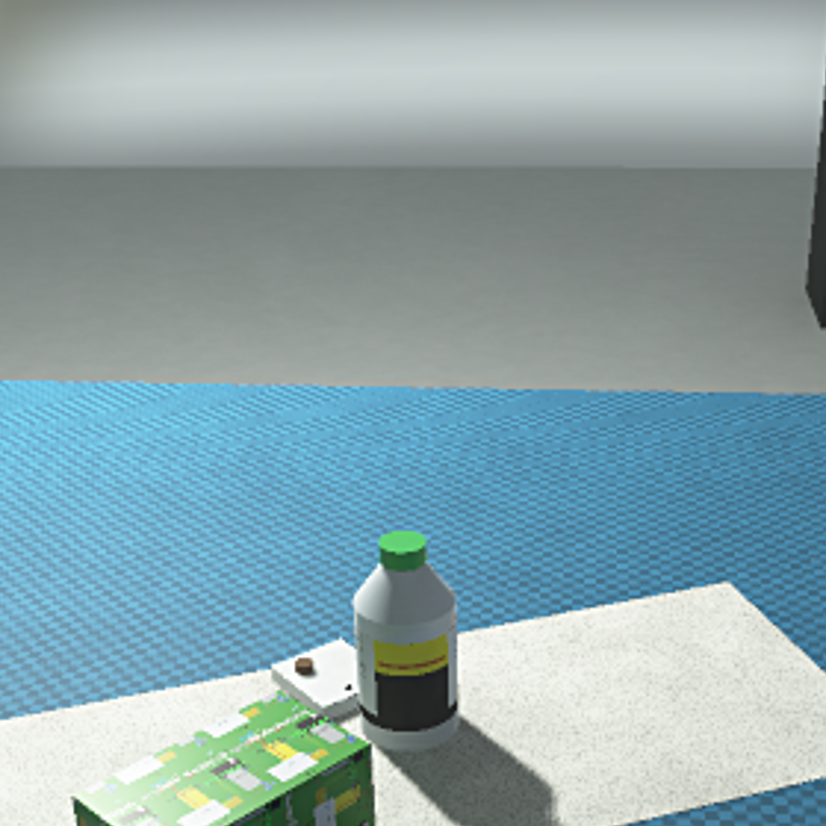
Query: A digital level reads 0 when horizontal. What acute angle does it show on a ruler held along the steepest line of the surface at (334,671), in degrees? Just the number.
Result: 1
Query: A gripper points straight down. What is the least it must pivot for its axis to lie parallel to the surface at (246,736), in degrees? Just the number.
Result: 90
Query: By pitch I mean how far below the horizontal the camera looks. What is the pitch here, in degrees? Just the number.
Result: 22
